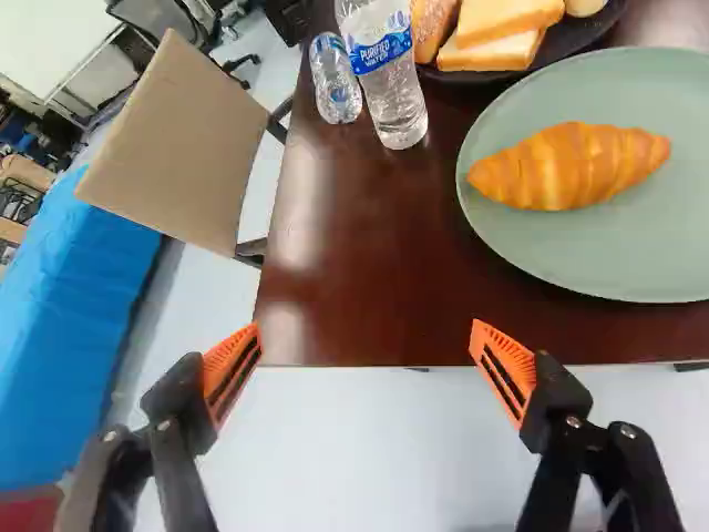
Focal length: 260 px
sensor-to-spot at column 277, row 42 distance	241.5 centimetres
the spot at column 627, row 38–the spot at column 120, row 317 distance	208.3 centimetres
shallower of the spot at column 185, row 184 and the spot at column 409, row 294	the spot at column 409, row 294
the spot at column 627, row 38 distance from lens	26.2 centimetres
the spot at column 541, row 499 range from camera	8.0 centimetres
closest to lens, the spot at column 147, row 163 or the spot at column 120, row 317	the spot at column 147, row 163
